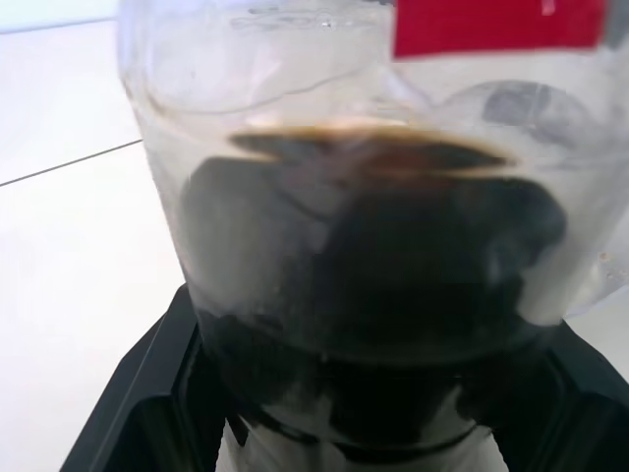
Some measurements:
**Question:** Give the depth of pixel x=620, y=333 relative to the camera. Use a full sentence.
**Answer:** Measured from the camera, pixel x=620, y=333 is 12.0 centimetres away.

**Question:** what's the real distance pixel x=168, y=324 to pixel x=175, y=381
Use a full sentence.
**Answer:** Pixel x=168, y=324 and pixel x=175, y=381 are 1.6 centimetres apart.

**Question:** Depth of pixel x=183, y=354 from the viewer? Use a full sentence.
**Answer:** The camera sees pixel x=183, y=354 at a depth of 6.6 centimetres.

**Question:** distance from camera to pixel x=175, y=381? Use a full sentence.
**Answer:** The camera sees pixel x=175, y=381 at a depth of 6.1 centimetres.

